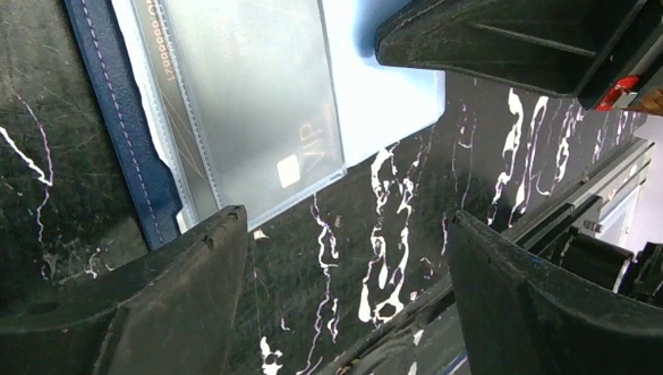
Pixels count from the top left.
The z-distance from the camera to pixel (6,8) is 12 centimeters.
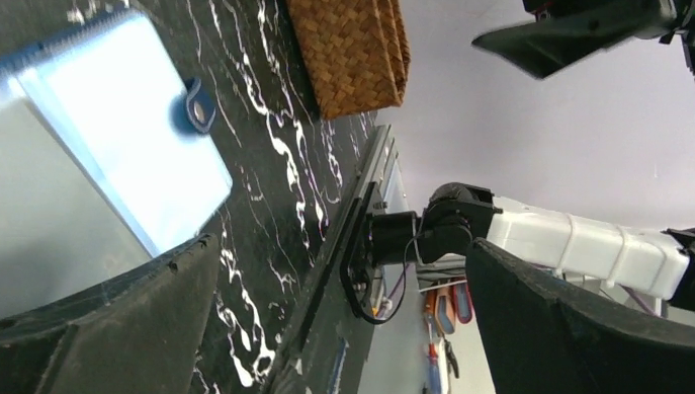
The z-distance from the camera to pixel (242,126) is 29 centimeters.
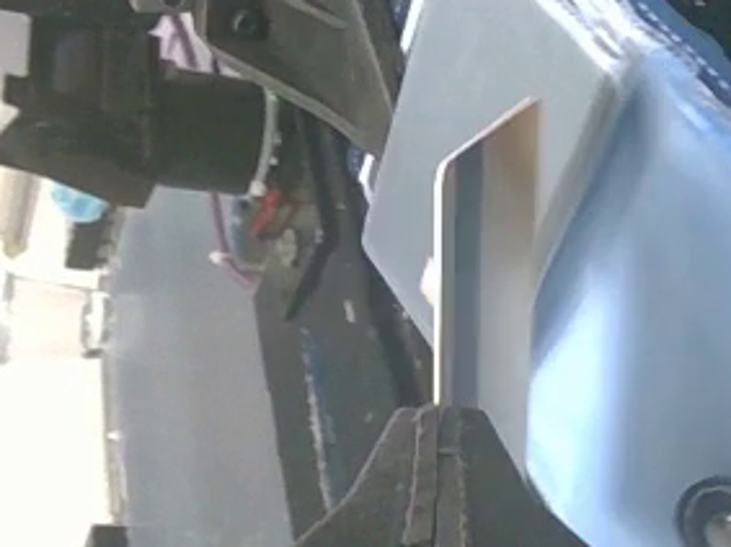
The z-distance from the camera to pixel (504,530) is 10 centimeters.
